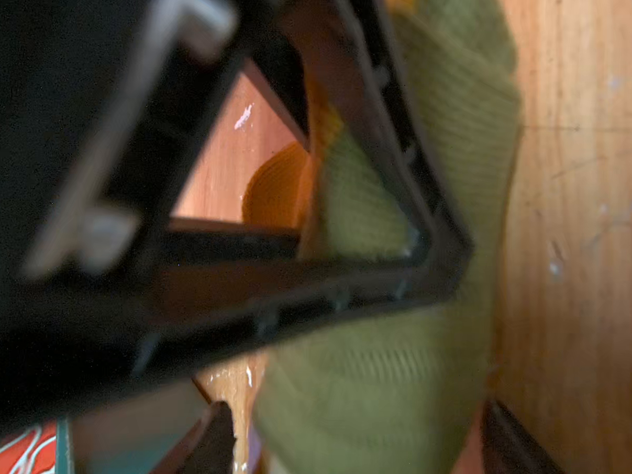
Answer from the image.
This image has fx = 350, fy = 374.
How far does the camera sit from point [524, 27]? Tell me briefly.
Point [524, 27] sits 85 mm from the camera.
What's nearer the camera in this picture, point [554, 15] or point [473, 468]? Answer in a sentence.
Out of point [554, 15] and point [473, 468], closest to the camera is point [554, 15].
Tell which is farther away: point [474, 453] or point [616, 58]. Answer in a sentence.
Comparing point [616, 58] and point [474, 453], the more distant object is point [474, 453].
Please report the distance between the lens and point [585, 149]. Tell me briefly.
The z-distance from the camera to point [585, 149] is 74 mm.
